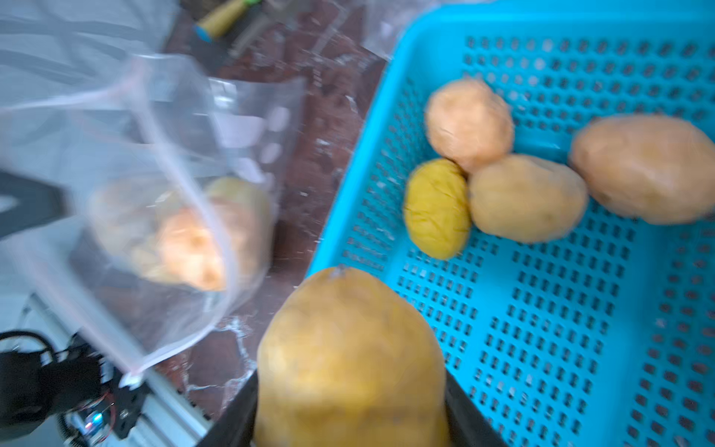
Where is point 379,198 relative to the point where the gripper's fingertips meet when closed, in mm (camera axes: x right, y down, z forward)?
(26, -73, 127)

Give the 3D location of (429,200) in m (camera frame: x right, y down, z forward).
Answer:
(0.071, -0.021, 0.223)

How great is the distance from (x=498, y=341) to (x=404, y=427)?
21.0cm

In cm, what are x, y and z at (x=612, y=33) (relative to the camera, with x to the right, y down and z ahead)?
(17.2, -11.7, 16.4)

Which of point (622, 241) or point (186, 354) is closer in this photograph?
point (622, 241)

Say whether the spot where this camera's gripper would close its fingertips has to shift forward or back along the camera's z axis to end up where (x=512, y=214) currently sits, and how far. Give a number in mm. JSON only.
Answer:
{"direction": "forward", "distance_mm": 100}

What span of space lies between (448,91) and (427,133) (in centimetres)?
3.8

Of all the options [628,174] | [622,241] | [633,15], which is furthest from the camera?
[622,241]

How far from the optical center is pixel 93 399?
0.364m

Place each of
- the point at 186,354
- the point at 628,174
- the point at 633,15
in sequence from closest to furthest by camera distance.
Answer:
1. the point at 633,15
2. the point at 628,174
3. the point at 186,354

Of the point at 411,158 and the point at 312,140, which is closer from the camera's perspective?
the point at 411,158

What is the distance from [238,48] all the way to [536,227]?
1.697ft

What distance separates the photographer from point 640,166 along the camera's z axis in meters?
0.172

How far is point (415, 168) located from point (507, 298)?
0.144 m

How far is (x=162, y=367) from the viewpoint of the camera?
1.182ft

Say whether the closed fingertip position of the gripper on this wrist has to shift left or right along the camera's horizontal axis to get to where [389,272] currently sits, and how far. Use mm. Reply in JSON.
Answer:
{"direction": "right", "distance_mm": 43}

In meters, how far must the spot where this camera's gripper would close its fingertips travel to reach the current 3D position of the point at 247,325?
0.274

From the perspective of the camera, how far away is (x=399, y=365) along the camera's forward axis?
0.065 meters

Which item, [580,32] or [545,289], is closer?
[580,32]

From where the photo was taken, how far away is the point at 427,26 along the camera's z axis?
20.4 centimetres

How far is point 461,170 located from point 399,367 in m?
0.214

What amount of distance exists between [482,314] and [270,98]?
1.292ft

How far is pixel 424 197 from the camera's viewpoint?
22.6cm

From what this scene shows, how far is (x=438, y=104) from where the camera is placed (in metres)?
0.224

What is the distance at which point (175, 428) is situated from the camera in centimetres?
32.8

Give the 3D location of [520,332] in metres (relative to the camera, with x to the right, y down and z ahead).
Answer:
(0.151, 0.088, 0.222)

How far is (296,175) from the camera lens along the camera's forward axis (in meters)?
0.350
